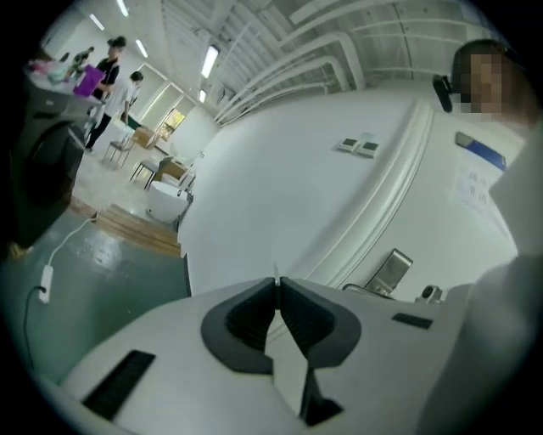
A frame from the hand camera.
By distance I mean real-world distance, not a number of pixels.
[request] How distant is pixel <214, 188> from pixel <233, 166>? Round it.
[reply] 35 centimetres
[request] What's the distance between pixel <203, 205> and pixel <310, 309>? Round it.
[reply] 159 centimetres
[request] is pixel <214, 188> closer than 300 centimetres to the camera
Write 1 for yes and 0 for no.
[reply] 1
